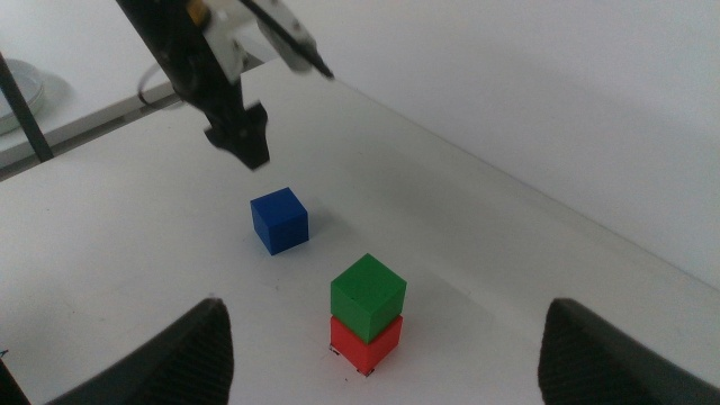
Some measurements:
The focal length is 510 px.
The segment joining the blue cube at pixel (278,209) and the red cube at pixel (363,354) has a length of 0.19 m.
For the red cube at pixel (363,354) versus the blue cube at pixel (278,209), closer to the camera is the red cube.
The real-world width of the green cube at pixel (368,287) is close to 0.07 m.
